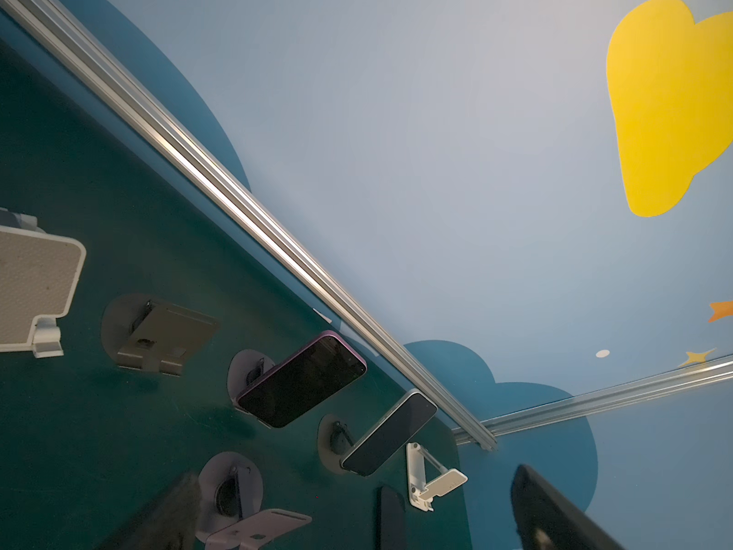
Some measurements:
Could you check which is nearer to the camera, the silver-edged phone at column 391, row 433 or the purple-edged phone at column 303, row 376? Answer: the purple-edged phone
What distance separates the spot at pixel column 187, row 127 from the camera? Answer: 15.3 in
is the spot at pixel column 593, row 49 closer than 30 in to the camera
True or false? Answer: true
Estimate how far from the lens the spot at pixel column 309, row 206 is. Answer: 17.9 in
